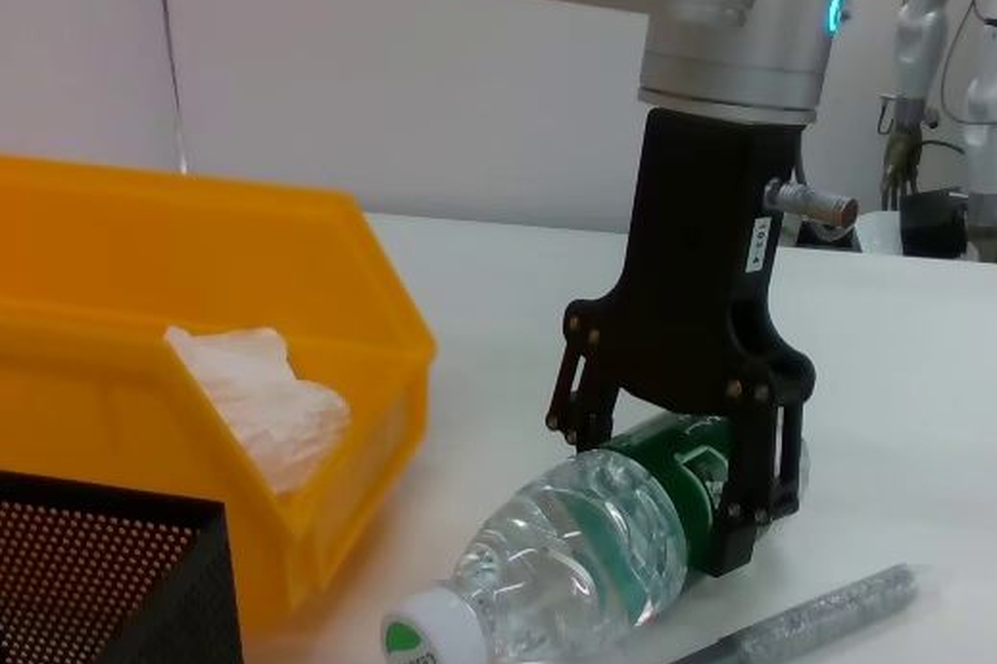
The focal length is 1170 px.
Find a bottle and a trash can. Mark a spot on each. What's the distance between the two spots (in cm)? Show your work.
Bottle: pixel (558, 570), depth ≈ 35.1 cm
Trash can: pixel (154, 263), depth ≈ 47.2 cm
Difference in the image plane ≈ 19.0 cm
Depth difference = 47.2 - 35.1 = 12.1 cm
Straight-line distance = sqrt(difference in the image plane^2 + depth difference^2) = sqrt(19.0^2 + 12.1^2) = 22.5 cm
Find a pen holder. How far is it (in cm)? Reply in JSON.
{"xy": [77, 647], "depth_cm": 30.7}
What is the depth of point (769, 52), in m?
0.332
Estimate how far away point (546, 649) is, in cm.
34.8
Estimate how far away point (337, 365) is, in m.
0.468
